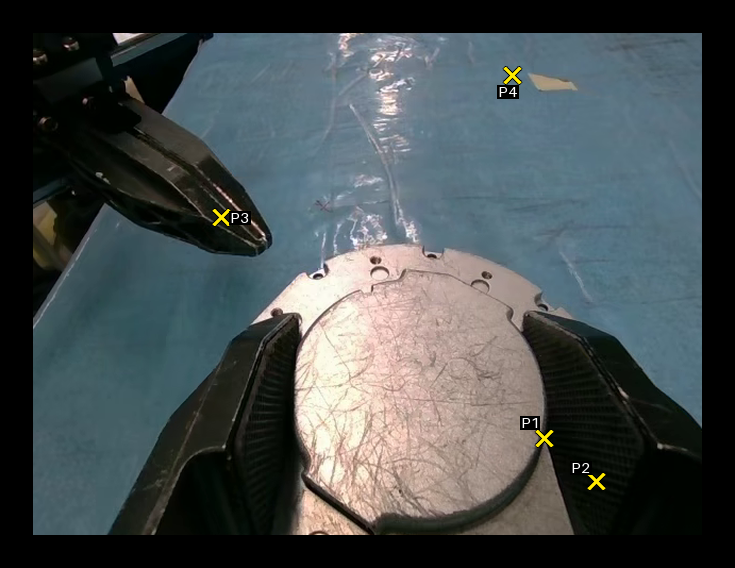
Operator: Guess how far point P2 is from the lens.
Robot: about 2.7 inches
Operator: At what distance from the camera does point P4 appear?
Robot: about 11.6 inches
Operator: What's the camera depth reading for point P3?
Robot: about 4.7 inches
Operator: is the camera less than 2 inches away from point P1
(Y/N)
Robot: N
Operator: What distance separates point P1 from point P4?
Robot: about 11.4 inches
